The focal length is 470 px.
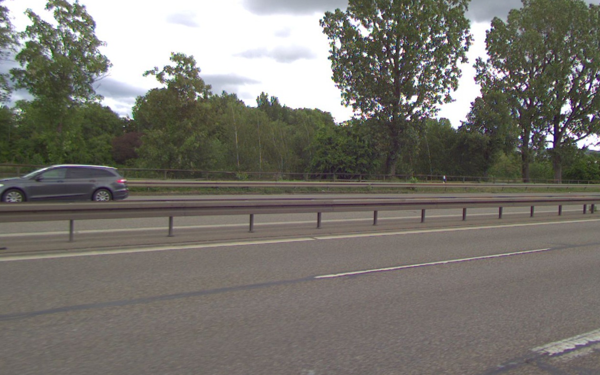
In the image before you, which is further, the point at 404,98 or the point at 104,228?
the point at 404,98

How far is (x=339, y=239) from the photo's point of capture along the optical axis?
992 centimetres

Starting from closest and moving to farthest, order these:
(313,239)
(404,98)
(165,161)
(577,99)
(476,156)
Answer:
(313,239), (165,161), (404,98), (476,156), (577,99)

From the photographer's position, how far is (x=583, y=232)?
12084 millimetres

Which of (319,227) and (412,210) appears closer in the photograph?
(319,227)

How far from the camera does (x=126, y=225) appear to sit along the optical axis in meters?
10.8

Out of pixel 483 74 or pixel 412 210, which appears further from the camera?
pixel 483 74

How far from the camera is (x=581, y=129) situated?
203 ft

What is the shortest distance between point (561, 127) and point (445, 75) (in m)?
28.8

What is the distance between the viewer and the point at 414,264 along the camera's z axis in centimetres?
748

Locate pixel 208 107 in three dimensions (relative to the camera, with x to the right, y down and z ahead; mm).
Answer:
(-7010, -5926, 36264)

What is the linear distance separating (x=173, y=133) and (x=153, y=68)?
4.89 m

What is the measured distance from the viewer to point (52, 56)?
27766 mm

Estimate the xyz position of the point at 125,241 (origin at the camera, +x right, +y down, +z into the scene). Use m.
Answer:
(-3.26, 0.97, 8.90)

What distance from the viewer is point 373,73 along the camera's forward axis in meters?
41.5

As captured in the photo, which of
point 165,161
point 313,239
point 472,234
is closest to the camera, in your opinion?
point 313,239

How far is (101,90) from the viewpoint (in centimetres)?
3189

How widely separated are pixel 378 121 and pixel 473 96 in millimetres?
18046

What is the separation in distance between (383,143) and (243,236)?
35.8 metres

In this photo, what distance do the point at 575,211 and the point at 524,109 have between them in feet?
140

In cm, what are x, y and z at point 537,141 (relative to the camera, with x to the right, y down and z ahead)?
(2969, -553, 5855)

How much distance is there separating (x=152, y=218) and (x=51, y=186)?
6809 mm

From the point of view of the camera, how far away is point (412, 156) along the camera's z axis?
5389 cm
